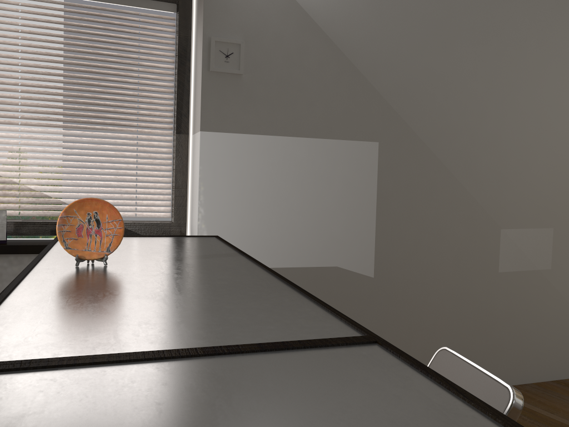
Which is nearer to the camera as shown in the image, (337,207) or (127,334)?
(127,334)

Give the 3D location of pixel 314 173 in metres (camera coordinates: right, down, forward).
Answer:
(0.18, -0.24, 2.91)

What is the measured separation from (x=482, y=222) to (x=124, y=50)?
2508mm

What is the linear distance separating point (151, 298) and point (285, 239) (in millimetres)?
1848

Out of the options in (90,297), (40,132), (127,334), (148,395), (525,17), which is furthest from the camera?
(525,17)

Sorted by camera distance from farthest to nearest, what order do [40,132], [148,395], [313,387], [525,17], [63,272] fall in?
1. [525,17]
2. [40,132]
3. [63,272]
4. [313,387]
5. [148,395]

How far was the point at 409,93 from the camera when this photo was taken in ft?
10.1

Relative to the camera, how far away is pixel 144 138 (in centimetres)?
288

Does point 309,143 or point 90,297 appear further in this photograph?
point 309,143

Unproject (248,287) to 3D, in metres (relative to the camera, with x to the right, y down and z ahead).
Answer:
(-0.09, 0.18, 1.21)

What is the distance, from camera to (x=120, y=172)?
286cm

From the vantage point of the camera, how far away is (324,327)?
0.90 meters

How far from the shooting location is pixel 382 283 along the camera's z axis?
3111 mm

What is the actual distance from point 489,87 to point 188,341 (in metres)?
3.07

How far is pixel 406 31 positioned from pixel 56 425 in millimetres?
3014

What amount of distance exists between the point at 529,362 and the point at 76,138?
11.1 ft

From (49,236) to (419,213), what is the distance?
12.6 m

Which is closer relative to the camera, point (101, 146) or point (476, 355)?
point (101, 146)

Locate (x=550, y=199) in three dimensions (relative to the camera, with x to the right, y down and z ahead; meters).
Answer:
(1.89, -0.10, 3.50)

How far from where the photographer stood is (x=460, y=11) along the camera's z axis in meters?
3.14

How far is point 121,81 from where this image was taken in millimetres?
2809

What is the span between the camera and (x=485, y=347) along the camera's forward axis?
3413 mm

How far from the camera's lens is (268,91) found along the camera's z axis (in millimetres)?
2782
